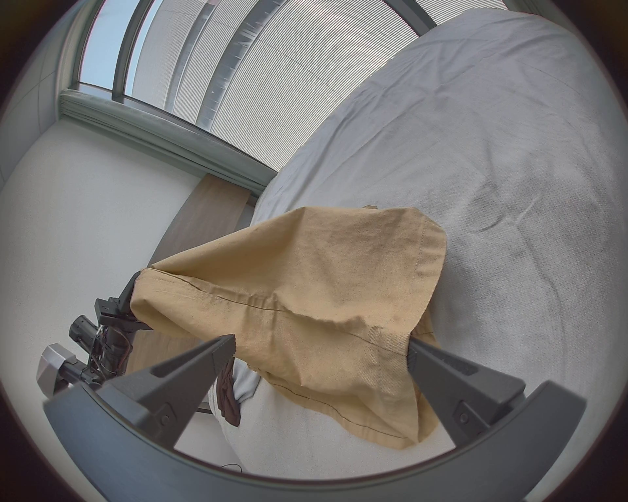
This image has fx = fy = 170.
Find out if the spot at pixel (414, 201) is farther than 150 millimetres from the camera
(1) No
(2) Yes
(2) Yes
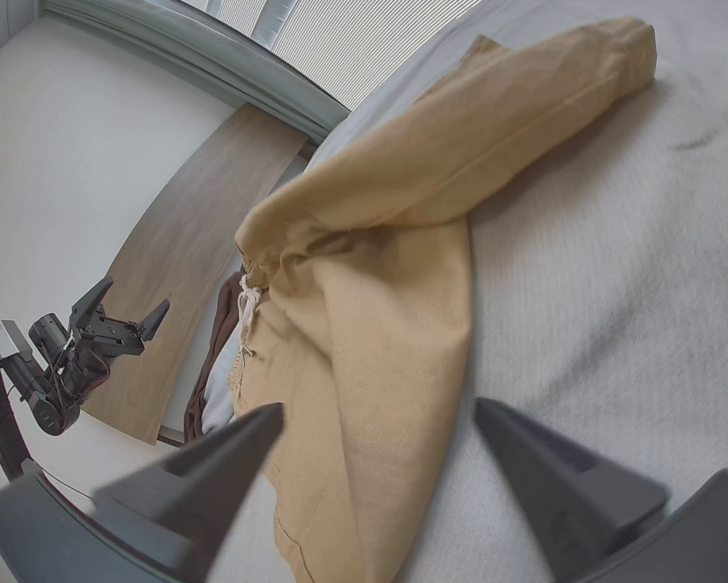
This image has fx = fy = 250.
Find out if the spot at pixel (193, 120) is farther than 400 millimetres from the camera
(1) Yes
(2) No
(1) Yes
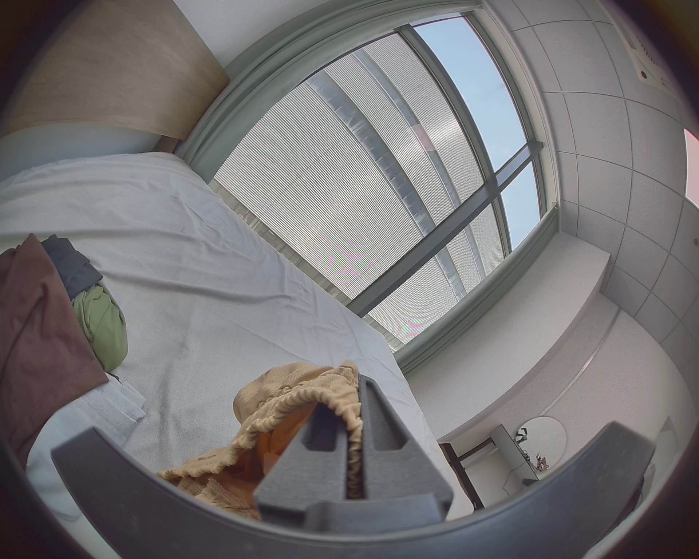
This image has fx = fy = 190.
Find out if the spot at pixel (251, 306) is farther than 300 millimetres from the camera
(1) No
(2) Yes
(2) Yes
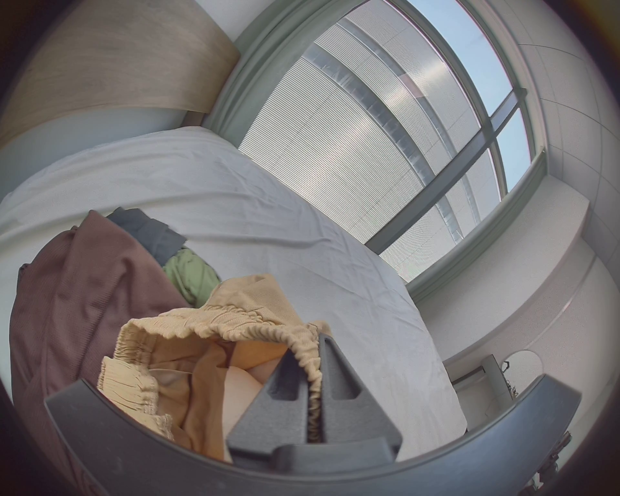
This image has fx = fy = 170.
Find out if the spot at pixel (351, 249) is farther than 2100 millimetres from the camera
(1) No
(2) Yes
(1) No
